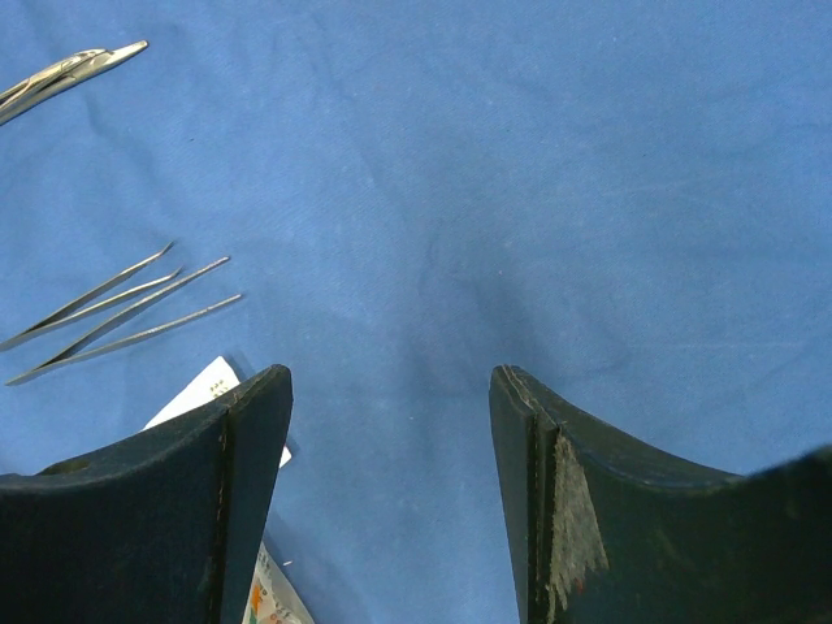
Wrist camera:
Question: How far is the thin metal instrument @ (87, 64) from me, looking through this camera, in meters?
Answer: Approx. 0.260 m

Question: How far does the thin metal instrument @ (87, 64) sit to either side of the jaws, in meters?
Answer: Left: 0.158 m

